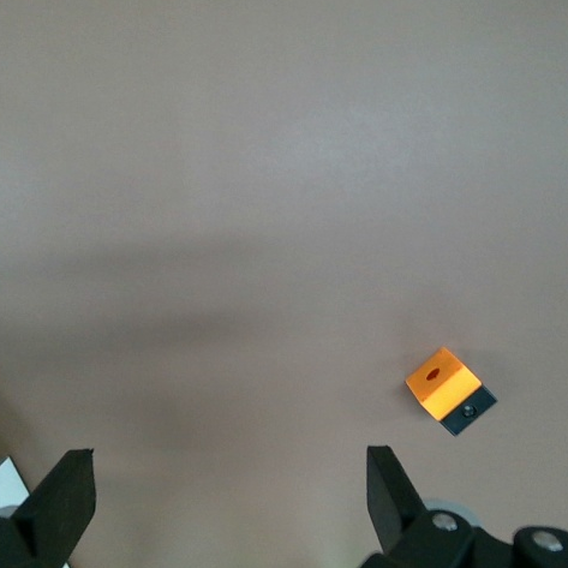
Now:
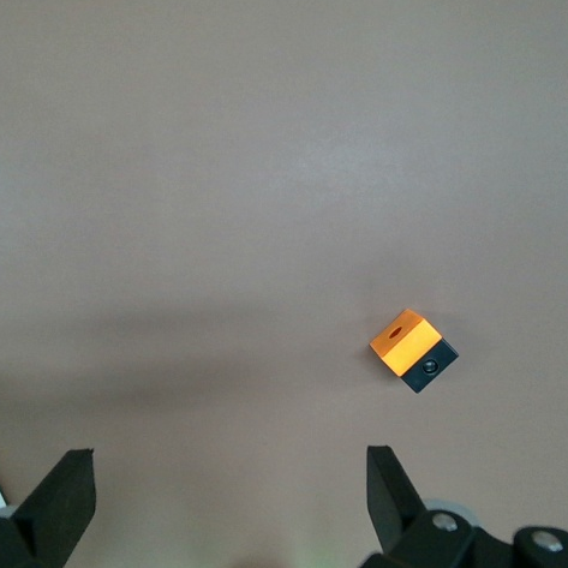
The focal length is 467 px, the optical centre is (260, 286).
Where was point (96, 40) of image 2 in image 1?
[128, 78]
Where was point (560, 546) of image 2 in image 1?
on the gripper
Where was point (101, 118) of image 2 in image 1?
[134, 159]
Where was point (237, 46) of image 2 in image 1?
[274, 83]
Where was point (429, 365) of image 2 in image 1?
[467, 410]
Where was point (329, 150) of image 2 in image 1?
[368, 191]
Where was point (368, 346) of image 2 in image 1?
[403, 383]
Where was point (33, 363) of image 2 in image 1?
[71, 400]
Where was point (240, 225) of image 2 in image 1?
[277, 266]
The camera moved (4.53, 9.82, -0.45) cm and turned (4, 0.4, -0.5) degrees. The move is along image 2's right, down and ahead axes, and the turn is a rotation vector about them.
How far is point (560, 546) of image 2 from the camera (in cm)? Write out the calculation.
Same point in image 1: it moves with the camera, so can't triangulate
Estimated depth: about 9.2 cm
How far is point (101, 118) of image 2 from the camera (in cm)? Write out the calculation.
Same point in image 1: (134, 159)
Lens distortion: small
Without the rotation = (134, 159) rotated by (-4, -0.4, 0.5) degrees = (134, 192)
Disparity in y = 192 - 118 = 74 px
Pixels from centre = 192 - 286 = -94 px
Depth = (focal length * move down - pixels from centre * move ahead) / disparity = (467 * 9.82 - (-94) * (-0.45)) / 74 = (4585.94 - 42.3) / 74 = 4543.64 / 74 = 61.4 cm
